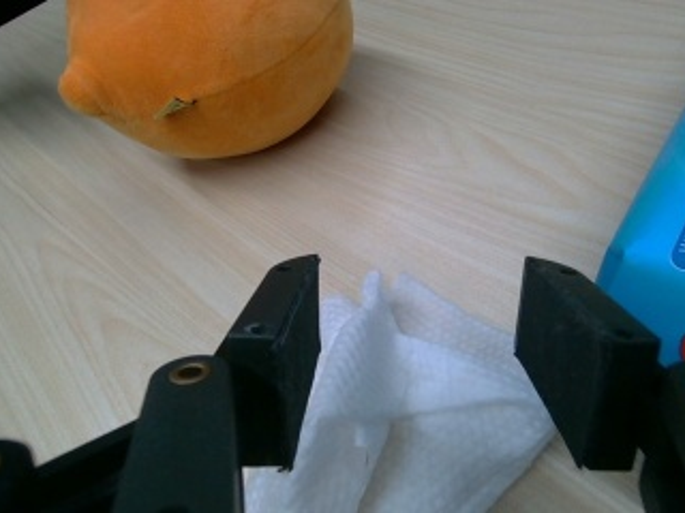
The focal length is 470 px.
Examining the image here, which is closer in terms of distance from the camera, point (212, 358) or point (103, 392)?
point (212, 358)

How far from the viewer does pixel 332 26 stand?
0.730ft

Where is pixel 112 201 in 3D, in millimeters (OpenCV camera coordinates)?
(-131, -31, 275)

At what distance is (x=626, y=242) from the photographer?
0.109 m

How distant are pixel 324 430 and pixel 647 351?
10.1cm

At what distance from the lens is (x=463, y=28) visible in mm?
295

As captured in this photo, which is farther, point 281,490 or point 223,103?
point 223,103

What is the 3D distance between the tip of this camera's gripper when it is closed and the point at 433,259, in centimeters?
8.6

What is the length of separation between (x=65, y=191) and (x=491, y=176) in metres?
0.251

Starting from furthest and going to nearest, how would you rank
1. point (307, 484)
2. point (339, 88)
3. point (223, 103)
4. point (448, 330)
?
point (339, 88) → point (223, 103) → point (448, 330) → point (307, 484)

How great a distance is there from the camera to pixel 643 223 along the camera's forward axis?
110 mm

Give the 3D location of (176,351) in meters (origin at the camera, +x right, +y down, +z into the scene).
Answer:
(-0.069, 0.040, 0.201)

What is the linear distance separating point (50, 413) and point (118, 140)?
0.606 ft

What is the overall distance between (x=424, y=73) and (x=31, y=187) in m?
0.256

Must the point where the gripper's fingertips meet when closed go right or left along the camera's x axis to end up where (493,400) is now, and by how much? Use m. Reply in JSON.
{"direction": "right", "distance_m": 0.031}

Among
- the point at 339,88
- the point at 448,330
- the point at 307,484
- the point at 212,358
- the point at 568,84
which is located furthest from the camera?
the point at 339,88

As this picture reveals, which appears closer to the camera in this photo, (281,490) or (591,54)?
(281,490)

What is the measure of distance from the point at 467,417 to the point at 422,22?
269 millimetres

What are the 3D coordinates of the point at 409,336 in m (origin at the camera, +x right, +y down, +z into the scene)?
(0.024, 0.028, 0.163)

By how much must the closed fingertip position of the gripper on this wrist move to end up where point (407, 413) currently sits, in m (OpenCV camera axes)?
(0.005, 0.046, 0.042)

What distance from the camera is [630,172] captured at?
0.195 metres

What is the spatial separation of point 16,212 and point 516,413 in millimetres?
302

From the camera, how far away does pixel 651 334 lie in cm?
6.6

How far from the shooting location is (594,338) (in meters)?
0.068

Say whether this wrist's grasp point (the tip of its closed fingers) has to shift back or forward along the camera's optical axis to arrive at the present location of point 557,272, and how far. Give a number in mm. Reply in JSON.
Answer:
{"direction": "back", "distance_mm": 22}

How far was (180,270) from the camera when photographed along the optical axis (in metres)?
0.229

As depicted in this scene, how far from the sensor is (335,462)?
0.142 m
